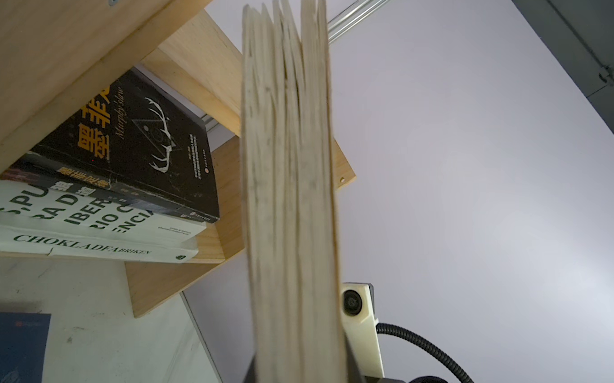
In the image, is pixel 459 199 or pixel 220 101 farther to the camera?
pixel 459 199

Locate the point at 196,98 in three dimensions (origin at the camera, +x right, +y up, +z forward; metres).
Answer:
(-0.079, 0.063, 0.211)

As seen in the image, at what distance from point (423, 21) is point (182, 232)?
64.2 cm

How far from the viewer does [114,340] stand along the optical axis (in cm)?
53.8

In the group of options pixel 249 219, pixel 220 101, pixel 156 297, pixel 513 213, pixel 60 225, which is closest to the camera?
pixel 249 219

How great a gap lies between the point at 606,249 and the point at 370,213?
0.45 metres

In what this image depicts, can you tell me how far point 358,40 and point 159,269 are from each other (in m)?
0.63

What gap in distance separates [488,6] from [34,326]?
37.33 inches

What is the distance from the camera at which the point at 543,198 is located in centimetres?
61.8

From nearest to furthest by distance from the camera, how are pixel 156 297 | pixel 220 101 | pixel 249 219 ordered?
pixel 249 219, pixel 220 101, pixel 156 297

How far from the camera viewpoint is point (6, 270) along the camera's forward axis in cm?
44.0

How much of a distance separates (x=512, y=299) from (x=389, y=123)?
42.0cm

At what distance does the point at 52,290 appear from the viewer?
1.588 feet

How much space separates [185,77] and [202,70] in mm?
31

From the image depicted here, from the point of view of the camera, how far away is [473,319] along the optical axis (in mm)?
658

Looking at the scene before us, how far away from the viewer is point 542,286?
2.055ft

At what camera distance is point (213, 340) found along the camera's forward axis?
0.78m

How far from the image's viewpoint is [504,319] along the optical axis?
0.65 meters

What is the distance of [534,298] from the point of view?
631mm

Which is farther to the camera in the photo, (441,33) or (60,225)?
(441,33)

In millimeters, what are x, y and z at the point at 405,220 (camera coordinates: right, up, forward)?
(217, -56, 681)

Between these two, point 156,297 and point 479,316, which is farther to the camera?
point 479,316

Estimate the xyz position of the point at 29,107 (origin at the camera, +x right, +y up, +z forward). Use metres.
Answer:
(-0.163, 0.046, 0.173)
